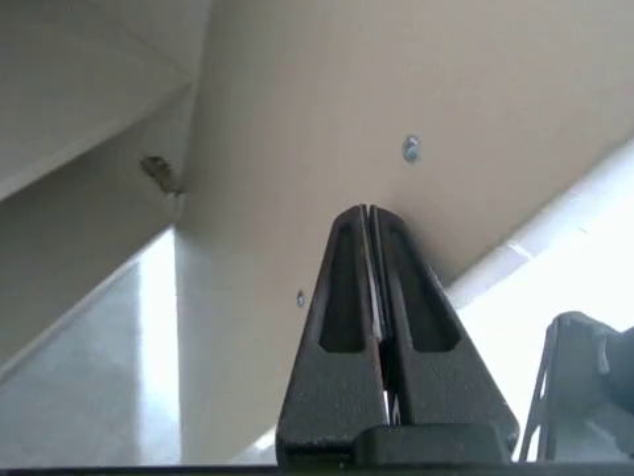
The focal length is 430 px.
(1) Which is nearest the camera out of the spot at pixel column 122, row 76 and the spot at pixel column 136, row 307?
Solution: spot at pixel column 122, row 76
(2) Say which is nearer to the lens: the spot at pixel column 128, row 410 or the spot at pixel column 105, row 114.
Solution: spot at pixel column 105, row 114
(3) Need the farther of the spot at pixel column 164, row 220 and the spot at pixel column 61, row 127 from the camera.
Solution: spot at pixel column 164, row 220
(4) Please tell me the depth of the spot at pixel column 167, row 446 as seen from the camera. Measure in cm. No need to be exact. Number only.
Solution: 65
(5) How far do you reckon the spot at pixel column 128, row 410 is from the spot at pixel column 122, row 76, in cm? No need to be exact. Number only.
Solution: 47
